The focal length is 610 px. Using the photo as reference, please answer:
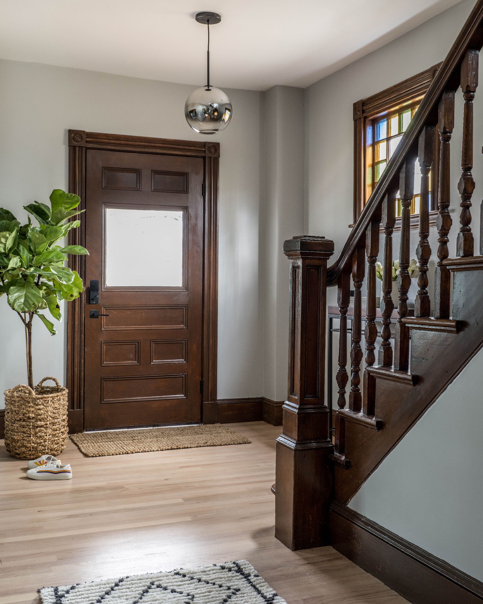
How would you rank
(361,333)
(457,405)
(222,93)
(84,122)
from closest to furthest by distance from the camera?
1. (457,405)
2. (361,333)
3. (222,93)
4. (84,122)

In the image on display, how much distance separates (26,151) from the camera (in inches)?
174

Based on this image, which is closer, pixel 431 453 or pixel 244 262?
pixel 431 453

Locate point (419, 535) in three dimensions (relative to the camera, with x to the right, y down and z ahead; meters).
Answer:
(0.60, 0.79, 2.06)

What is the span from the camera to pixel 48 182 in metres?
4.49

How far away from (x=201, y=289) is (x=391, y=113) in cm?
198

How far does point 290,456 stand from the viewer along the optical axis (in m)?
2.53

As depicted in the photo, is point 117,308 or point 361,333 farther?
point 117,308

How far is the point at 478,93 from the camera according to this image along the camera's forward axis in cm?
316

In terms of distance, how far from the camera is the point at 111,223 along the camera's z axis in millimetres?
4707

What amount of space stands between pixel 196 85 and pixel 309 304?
300 cm

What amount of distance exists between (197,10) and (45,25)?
0.98 metres

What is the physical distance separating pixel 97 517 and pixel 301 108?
11.8 feet

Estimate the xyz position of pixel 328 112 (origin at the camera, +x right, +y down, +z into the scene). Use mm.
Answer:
(676, -1467, 4695)

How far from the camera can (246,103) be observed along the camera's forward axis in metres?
5.07

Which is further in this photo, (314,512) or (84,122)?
(84,122)

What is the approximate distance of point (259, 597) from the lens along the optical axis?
83.0 inches

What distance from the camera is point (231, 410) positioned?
506 cm

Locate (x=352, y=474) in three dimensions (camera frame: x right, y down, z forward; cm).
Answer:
(45, 70, 245)

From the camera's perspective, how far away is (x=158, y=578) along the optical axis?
2.24 meters

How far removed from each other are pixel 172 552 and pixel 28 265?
2.06m

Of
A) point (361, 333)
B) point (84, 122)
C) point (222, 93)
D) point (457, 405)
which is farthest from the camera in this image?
point (84, 122)

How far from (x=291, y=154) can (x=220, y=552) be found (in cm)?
341
